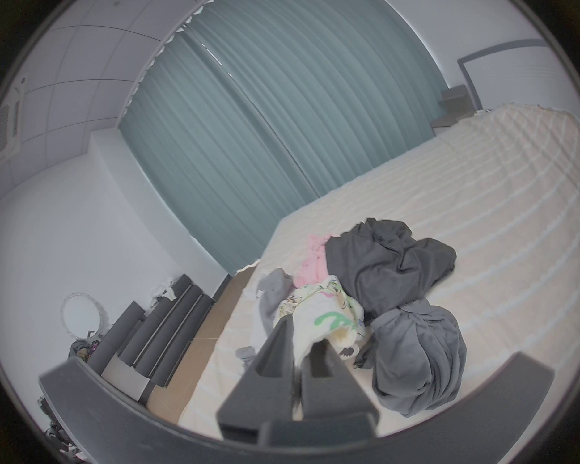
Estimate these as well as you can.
### What depth would a depth sensor at the camera report for pixel 182,191?
Roughly 170.1 cm

### Tell me the distance from the viewpoint to pixel 240,312.
Roughly 59.8 cm

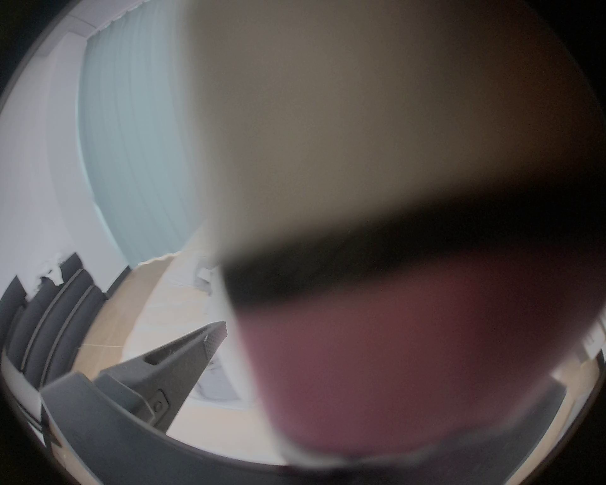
### What depth would a depth sensor at the camera report for pixel 178,155?
Roughly 107.3 cm

### Tell me the distance from the viewpoint to pixel 185,195.
Roughly 126.4 cm

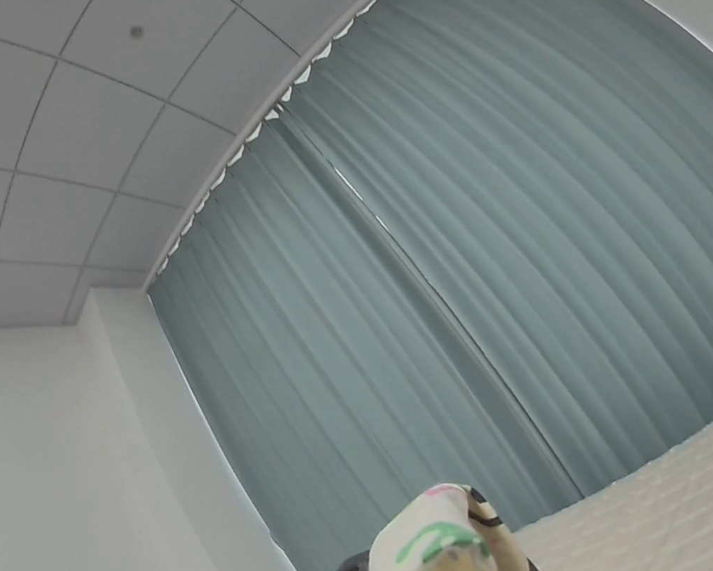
### What depth would a depth sensor at the camera report for pixel 485,189?
Roughly 152.5 cm

### Tell me the distance from the viewpoint to pixel 343,287.
Roughly 180.7 cm

